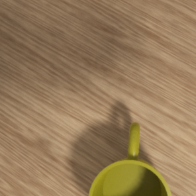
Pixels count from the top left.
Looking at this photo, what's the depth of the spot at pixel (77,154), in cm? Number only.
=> 32.2
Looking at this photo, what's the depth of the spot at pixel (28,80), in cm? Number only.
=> 34.9
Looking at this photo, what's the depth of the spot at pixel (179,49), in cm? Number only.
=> 32.8
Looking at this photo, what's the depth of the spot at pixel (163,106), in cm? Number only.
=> 31.8
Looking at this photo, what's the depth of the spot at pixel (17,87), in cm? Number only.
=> 34.9
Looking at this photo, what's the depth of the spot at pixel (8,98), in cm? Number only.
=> 34.8
